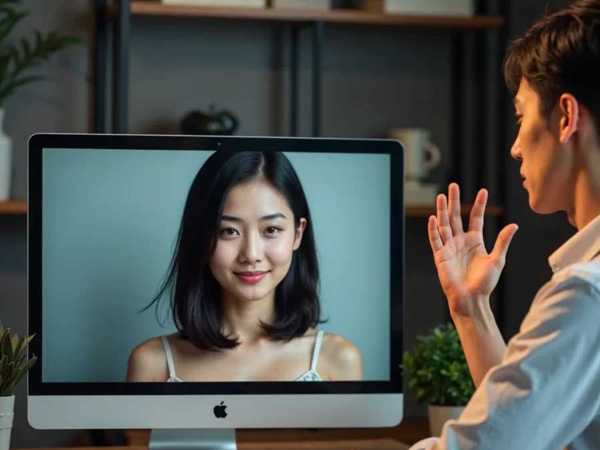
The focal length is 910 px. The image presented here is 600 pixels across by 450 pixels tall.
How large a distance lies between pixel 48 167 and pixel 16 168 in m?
1.09

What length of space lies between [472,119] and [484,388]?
6.23 feet

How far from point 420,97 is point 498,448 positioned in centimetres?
192

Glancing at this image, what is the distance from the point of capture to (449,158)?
2843mm

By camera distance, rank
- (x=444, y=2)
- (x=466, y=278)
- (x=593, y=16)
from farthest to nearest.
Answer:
(x=444, y=2)
(x=466, y=278)
(x=593, y=16)

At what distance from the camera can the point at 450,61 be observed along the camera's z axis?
2.81 metres

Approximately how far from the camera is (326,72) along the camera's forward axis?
108 inches

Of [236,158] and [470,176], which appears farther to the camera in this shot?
[470,176]

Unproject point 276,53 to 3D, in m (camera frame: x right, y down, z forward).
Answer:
(-0.07, -0.51, 2.71)

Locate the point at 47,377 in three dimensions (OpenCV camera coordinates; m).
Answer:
(-0.43, 0.26, 1.55)

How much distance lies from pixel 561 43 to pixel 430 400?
0.91 metres

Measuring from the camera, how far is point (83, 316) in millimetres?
1560

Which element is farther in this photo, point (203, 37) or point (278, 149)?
point (203, 37)

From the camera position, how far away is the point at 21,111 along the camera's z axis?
2.58 meters

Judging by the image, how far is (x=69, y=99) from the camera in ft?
8.52

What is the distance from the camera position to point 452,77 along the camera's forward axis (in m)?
2.82

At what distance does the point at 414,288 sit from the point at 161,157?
4.58 ft

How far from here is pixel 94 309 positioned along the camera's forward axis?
156cm

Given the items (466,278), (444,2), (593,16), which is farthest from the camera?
(444,2)

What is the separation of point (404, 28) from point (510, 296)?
88 cm

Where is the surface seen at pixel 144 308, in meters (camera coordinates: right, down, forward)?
(-0.27, 0.14, 1.57)

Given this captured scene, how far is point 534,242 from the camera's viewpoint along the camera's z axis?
279cm

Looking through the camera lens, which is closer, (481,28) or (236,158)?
(236,158)
